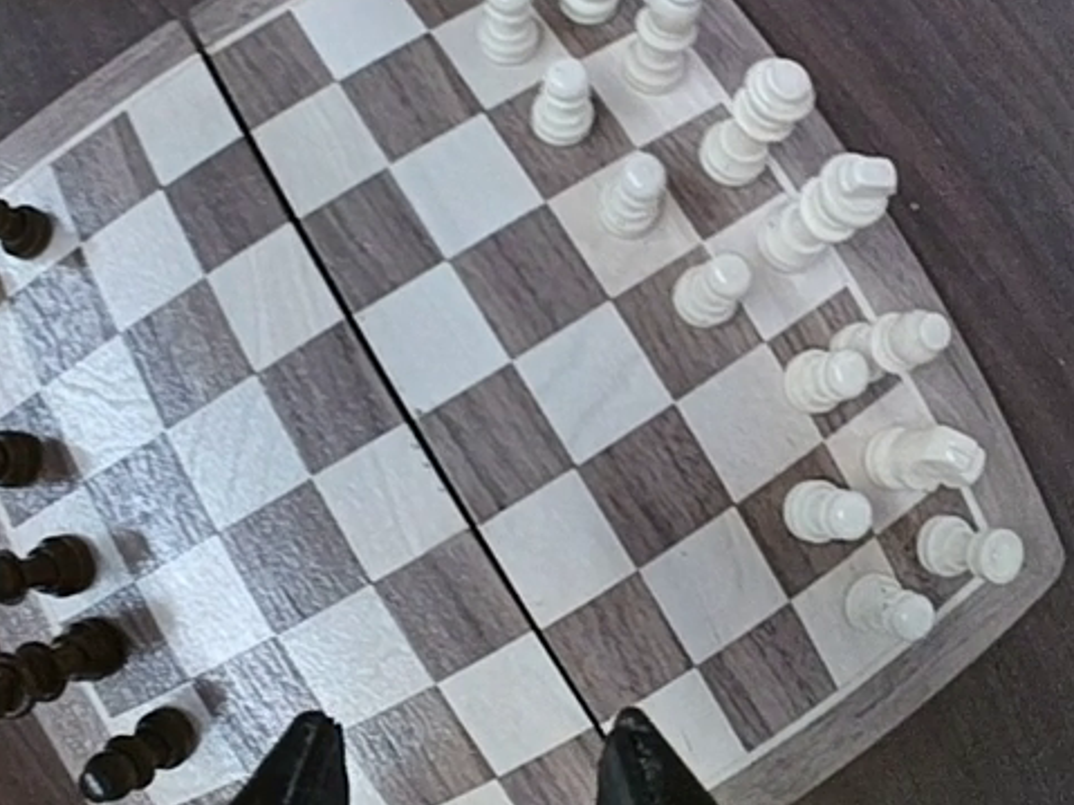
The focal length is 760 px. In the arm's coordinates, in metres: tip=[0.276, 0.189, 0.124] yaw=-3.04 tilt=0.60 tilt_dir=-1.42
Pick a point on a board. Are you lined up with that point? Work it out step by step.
Board: at (323, 270)
Where the gripper would land if lowered vertically: (482, 625)
Gap right in the picture ≈ -0.040 m
Gap up in the picture ≈ 0.091 m
Picture right, in the arm's axes = (cos(yaw), sin(yaw)) = (cos(-3.04), sin(-3.04)) = (-0.995, -0.101)
Picture up, in the arm's axes = (-sin(yaw), cos(yaw)) = (0.101, -0.995)
Move = gap right × picture right + gap up × picture up = -0.040 × (-0.995, -0.101) + 0.091 × (0.101, -0.995) = (0.049, -0.087) m
New position = tip + move = (0.276, 0.189) + (0.049, -0.087) = (0.325, 0.102) m
Distance to move = √(0.049² + (-0.087)²) = 0.100 m
Lined up (within 0.02 m)? 0.100 ≥ 0.02, so no
